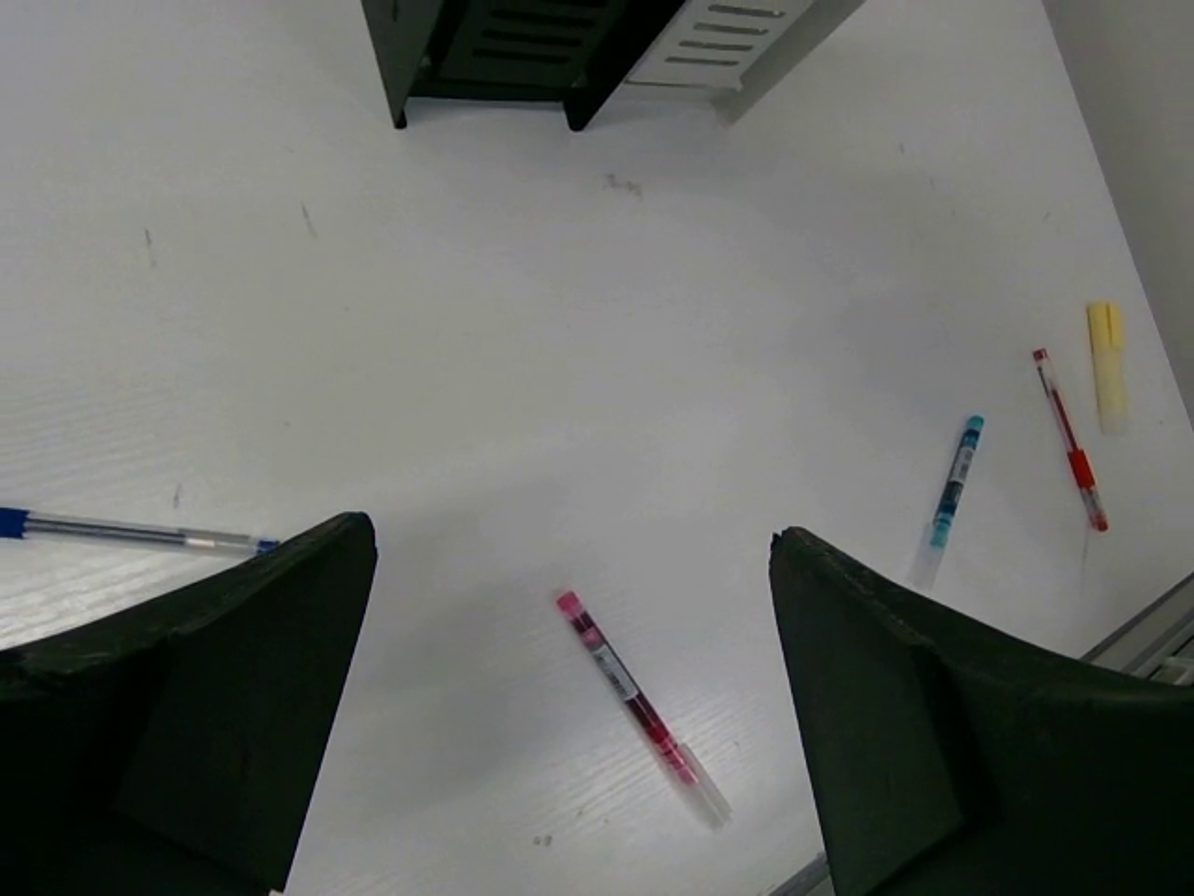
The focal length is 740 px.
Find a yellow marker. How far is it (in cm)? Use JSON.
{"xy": [1105, 318], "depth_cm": 61.7}
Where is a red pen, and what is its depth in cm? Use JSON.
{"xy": [678, 756], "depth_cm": 35.6}
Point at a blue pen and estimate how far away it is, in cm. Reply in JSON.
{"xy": [930, 555], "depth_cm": 47.5}
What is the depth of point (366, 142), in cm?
34.6
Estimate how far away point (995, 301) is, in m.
0.564
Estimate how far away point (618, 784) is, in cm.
34.5
